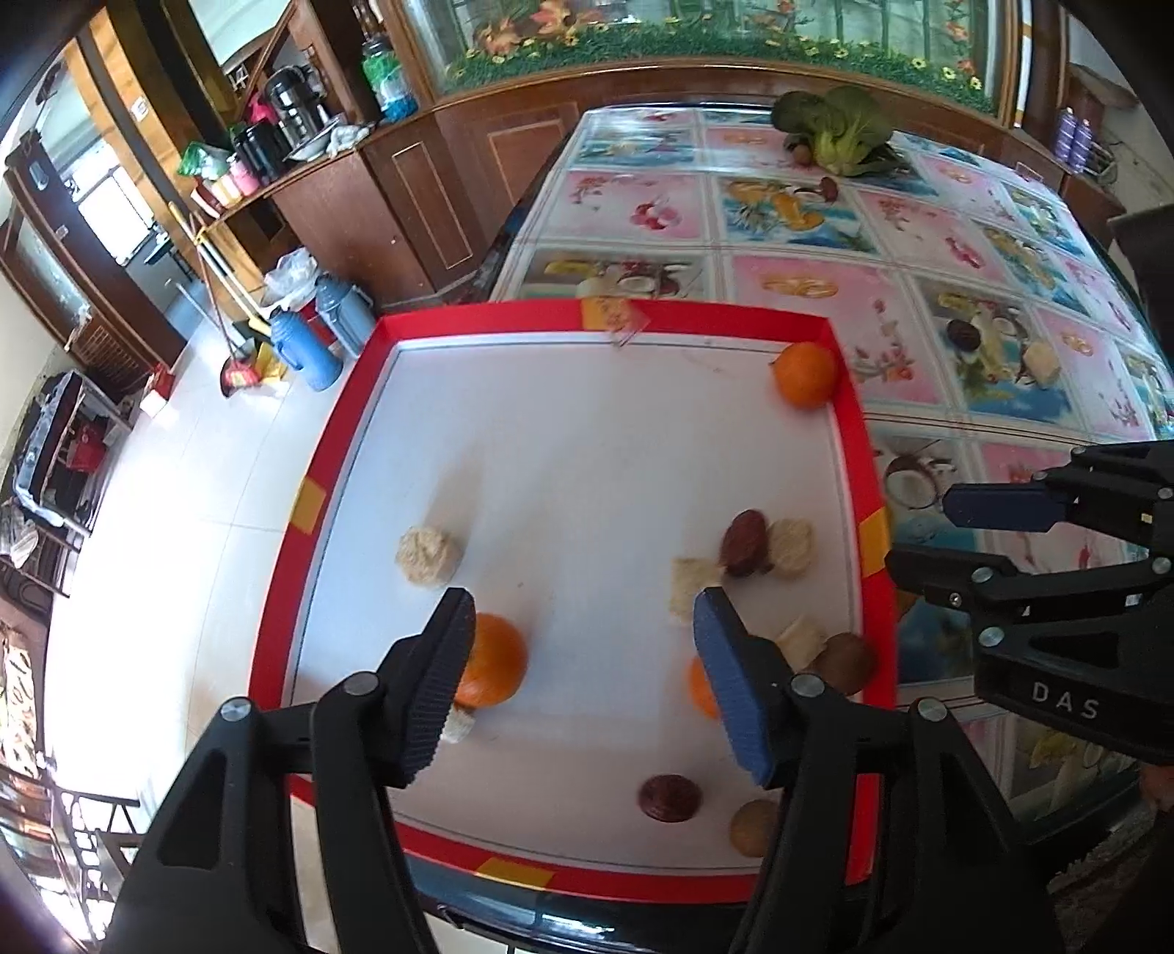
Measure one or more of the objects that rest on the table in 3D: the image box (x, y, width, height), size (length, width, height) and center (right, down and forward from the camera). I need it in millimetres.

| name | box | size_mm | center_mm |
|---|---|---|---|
| orange fruit | [772, 342, 67, 68] | [34, 24, 28] | [106, -46, 201] |

